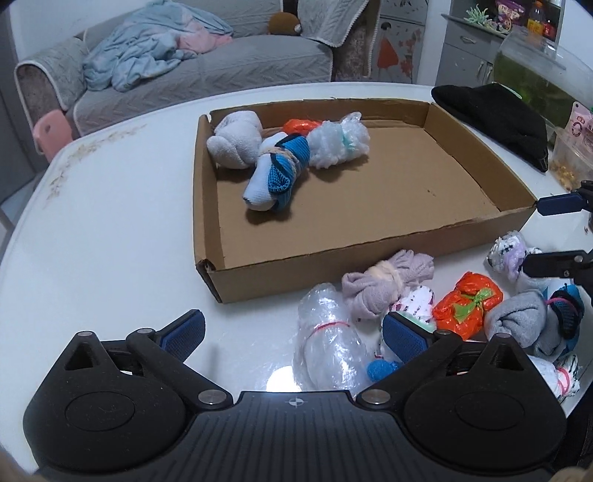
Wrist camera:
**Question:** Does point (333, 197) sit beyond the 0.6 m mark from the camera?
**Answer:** no

